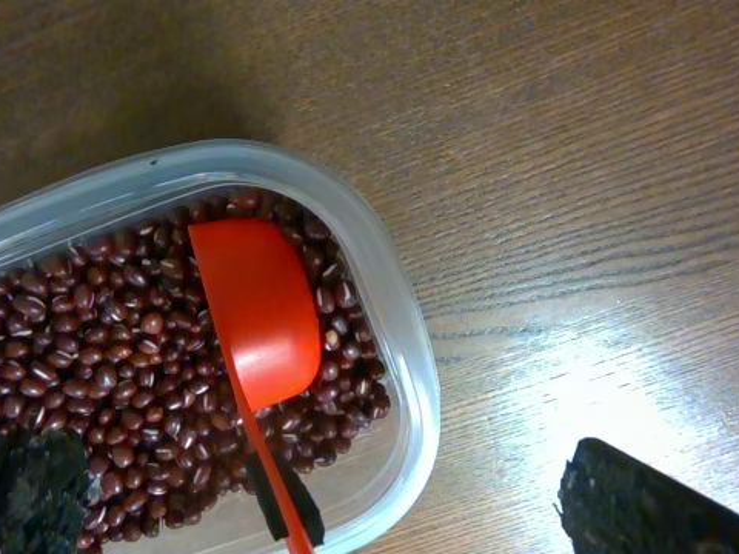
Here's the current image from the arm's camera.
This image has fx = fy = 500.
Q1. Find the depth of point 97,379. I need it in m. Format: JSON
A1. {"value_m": 0.147}

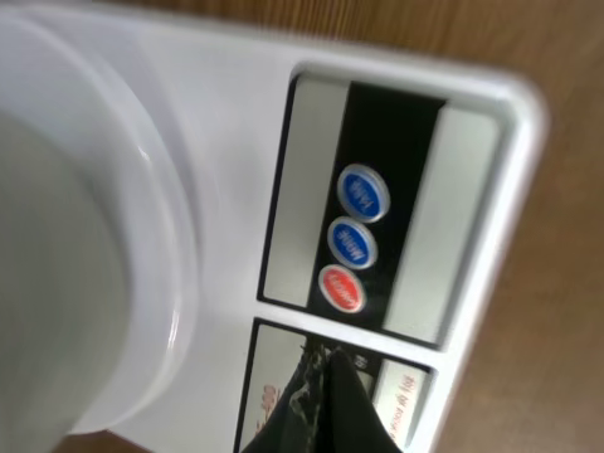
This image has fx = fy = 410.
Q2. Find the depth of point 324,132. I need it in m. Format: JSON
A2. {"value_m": 0.108}

